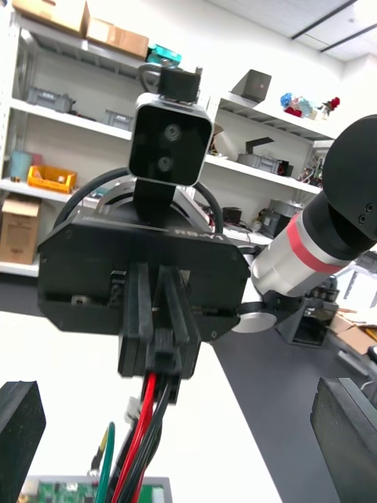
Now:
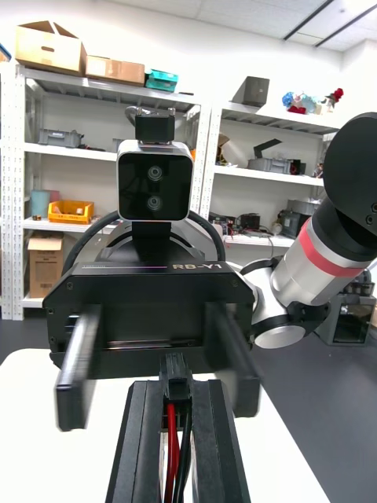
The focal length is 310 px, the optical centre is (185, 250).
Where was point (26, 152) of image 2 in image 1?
[12, 109]
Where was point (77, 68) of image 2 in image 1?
[78, 28]
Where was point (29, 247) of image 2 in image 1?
[3, 209]
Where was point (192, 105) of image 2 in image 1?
hidden
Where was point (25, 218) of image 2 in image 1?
[3, 178]
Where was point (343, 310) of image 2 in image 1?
[306, 313]
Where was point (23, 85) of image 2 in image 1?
[17, 36]
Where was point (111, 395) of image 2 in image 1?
[75, 366]
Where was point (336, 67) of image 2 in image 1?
[336, 77]
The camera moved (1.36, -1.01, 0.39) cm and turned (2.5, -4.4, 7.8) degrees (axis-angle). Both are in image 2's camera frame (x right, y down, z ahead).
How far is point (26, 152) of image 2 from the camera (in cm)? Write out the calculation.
Match in image 1: (12, 109)
Lens distortion: small
With the camera's turn undone = (12, 109) rotated by (-2.5, 4.4, -7.8) degrees = (29, 152)
Parallax in x = 29 - 26 = 3 px, too small to triangulate
Estimated depth ≈ 235.7 cm
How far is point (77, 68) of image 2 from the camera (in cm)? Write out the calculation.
Match in image 1: (78, 28)
Lens distortion: too large to triangulate
Estimated depth ≈ 216.9 cm
